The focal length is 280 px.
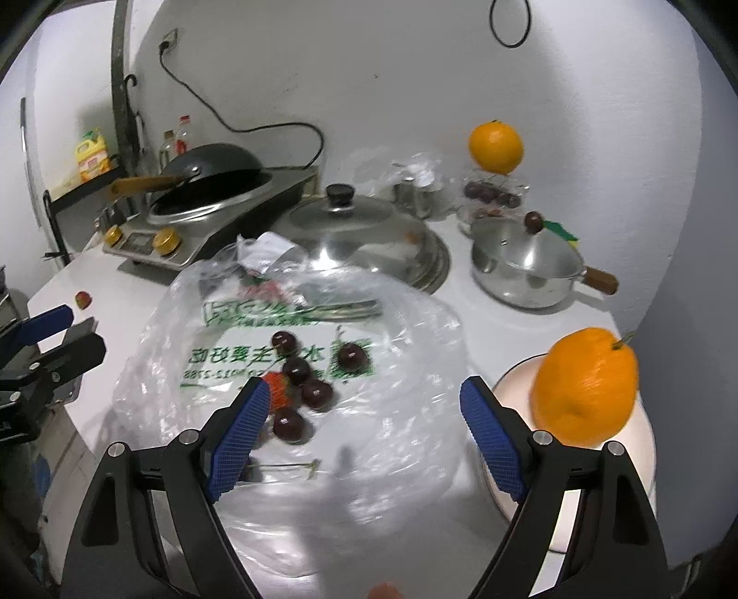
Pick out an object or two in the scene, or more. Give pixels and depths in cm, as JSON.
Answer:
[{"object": "plastic bag", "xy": [406, 332], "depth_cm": 23.7}]

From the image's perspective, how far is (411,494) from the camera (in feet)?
0.540

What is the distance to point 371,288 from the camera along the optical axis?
256 mm

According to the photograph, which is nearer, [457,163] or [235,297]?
[235,297]

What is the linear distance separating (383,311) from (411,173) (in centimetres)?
31.7

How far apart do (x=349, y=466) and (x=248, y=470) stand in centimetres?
7.8

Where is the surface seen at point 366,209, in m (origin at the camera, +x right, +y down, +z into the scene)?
(0.002, -0.133, 0.396)

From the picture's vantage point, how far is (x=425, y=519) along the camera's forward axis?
0.496 ft

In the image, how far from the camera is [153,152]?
0.756 metres

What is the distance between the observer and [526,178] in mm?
492

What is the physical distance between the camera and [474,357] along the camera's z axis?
0.269 metres

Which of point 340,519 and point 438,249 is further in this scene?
point 438,249

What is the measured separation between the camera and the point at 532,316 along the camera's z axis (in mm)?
314

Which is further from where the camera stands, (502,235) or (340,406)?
(502,235)

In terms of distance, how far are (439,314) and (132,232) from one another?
20.69 inches

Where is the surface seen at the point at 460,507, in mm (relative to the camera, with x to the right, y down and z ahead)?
(68, 148, 155)

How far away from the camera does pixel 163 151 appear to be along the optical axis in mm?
641

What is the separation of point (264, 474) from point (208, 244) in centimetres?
29.3
